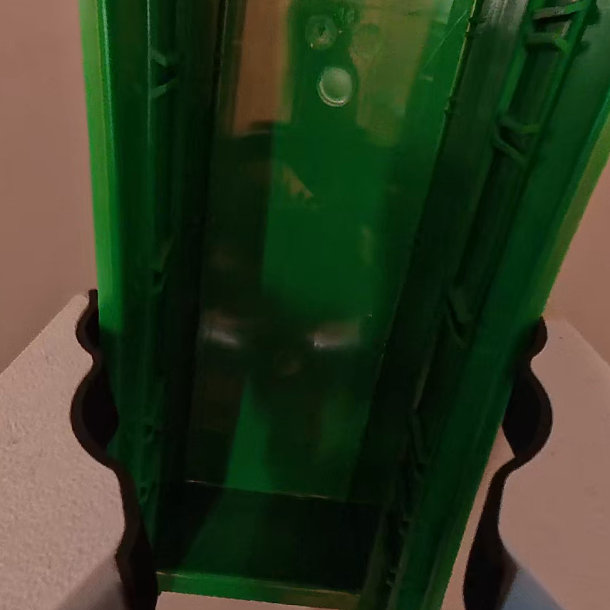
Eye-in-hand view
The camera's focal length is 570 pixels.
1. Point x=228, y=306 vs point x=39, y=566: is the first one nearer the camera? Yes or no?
No.
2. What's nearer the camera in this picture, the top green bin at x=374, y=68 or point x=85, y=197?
top green bin at x=374, y=68
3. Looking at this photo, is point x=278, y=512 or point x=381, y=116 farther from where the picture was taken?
point x=278, y=512
